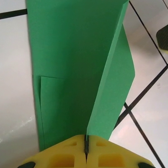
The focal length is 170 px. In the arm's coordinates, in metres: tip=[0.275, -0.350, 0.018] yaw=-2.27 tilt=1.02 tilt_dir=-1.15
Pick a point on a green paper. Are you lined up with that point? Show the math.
Green paper: at (72, 57)
Spot straight below the gripper: (77, 144)
Offset right in the image ≈ -0.008 m
Offset up in the image ≈ 0.059 m
Image right, in the arm's axes = (cos(yaw), sin(yaw)) = (cos(-2.27), sin(-2.27)) = (-0.644, -0.765)
Image up, in the arm's axes = (-sin(yaw), cos(yaw)) = (0.765, -0.644)
Move = offset right × image right + offset up × image up = -0.008 × (-0.644, -0.765) + 0.059 × (0.765, -0.644) = (0.050, -0.032) m
Target = tip + move = (0.275, -0.350) + (0.050, -0.032) = (0.325, -0.382) m
Length of the move = √(0.050² + (-0.032)²) = 0.059 m
Lined up (within 0.02 m)? 0.059 ≥ 0.02, so no
